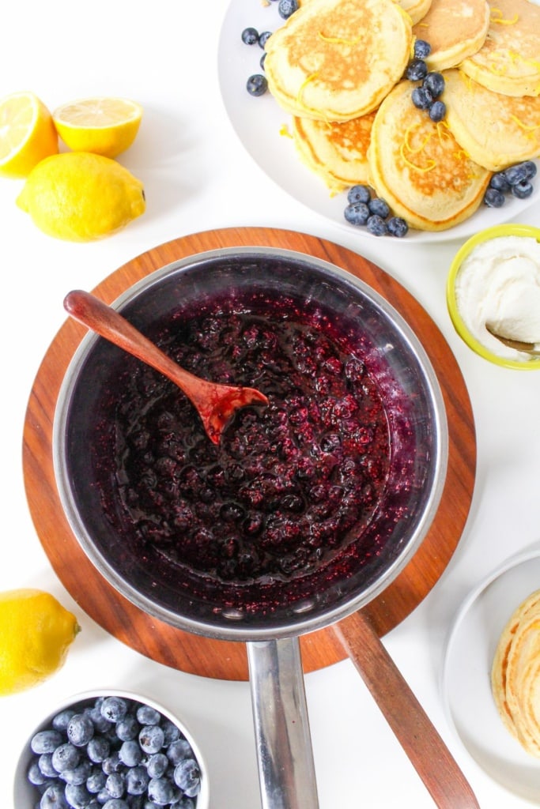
I'm curious how wide the whole lemon at pixel (81,196) is.
[A] 5.6cm
[B] 3.1cm
[A] 5.6cm
Camera distance of the whole lemon at pixel (81,196)?
[A] 34.2cm
[B] 63.6cm
[B] 63.6cm
For a two-finger grasp, how wide is the round wooden board at pixel (168,635)?
[A] 17.9cm
[B] 29.0cm
[B] 29.0cm
Measure the golden pancake at pixel (421,166) for me, longest side.
[A] 3.0cm
[B] 1.8cm
[C] 5.2cm
[D] 9.0cm
[D] 9.0cm
